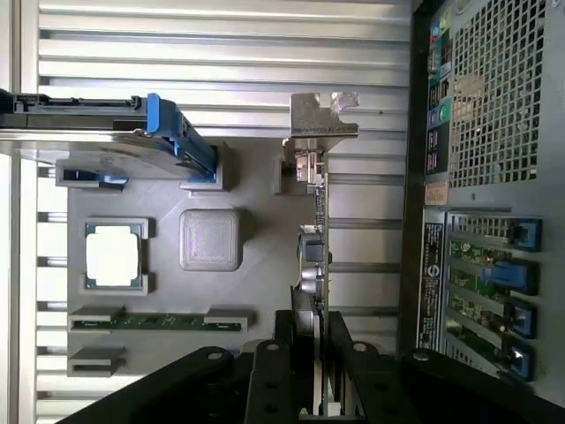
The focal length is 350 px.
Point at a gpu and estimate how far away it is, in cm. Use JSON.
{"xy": [315, 251], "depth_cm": 14.6}
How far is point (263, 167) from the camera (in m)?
0.301
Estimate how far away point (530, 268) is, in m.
0.163
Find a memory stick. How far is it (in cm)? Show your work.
Pixel: (159, 320)
Edge pixels: (75, 320), (239, 322)
Apparent size = sqrt((239 - 75)^2 + (322 - 320)^2) = 164 px
True size ≈ 13.7 cm
Depth = focal length * true size / apparent size = 350 * 13.7 / 164 = 29.2 cm
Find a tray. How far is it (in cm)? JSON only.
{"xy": [265, 185], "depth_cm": 30.0}
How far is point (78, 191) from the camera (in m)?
0.298
